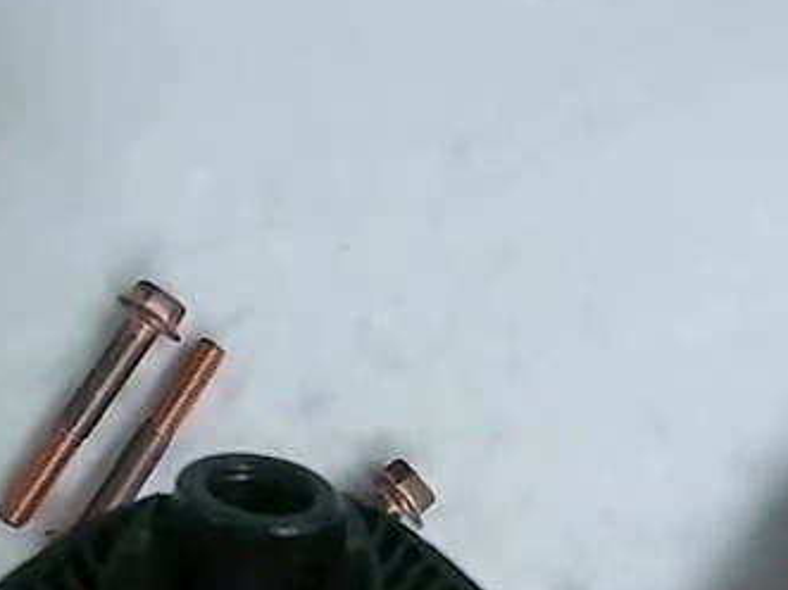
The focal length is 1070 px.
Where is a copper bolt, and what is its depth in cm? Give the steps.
Pixel: (155, 312)
Edge pixels: (25, 523), (165, 291)
Apparent span = √((165 − 25)² + (523 − 291)²) = 271 px
Real span ≈ 6.9 cm
Depth = focal length × real span / apparent span = 1070 × 6.9 / 271 = 27.2 cm
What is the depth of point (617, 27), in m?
0.307
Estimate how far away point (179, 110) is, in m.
0.294
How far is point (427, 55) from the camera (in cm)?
30.2
